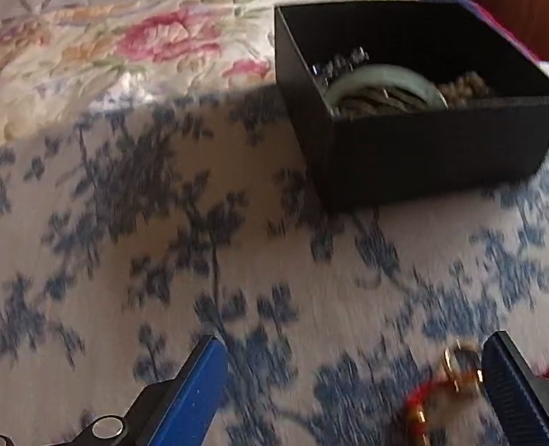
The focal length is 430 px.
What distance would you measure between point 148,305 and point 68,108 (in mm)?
778

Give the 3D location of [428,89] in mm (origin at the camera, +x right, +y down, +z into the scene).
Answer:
(81, -73, 214)

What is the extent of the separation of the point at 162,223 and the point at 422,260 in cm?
12.3

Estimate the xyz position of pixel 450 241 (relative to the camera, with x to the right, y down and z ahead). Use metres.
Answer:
(0.081, 0.009, 0.189)

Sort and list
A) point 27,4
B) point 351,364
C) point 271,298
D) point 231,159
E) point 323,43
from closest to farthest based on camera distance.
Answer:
point 351,364 < point 271,298 < point 231,159 < point 323,43 < point 27,4

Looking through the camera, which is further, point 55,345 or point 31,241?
point 31,241

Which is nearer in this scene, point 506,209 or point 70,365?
point 70,365

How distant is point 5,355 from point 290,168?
0.17 metres

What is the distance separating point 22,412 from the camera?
145 millimetres

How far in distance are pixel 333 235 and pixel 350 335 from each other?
50mm

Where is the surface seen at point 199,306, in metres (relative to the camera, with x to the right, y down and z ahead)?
(-0.031, 0.034, 0.175)

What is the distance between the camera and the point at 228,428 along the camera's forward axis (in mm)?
141

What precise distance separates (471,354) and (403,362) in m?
0.03

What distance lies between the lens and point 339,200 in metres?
0.20

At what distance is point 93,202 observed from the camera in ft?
0.72

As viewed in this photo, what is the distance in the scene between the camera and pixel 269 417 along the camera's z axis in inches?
5.64

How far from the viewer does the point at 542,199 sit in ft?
0.67

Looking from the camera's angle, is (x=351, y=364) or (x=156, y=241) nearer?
(x=351, y=364)

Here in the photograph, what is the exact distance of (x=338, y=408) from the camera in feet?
0.47

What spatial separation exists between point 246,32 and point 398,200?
2.977ft

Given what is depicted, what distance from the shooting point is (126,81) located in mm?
816

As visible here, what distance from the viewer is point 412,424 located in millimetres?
133

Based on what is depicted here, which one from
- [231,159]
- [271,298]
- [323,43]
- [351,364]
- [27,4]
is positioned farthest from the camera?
[27,4]
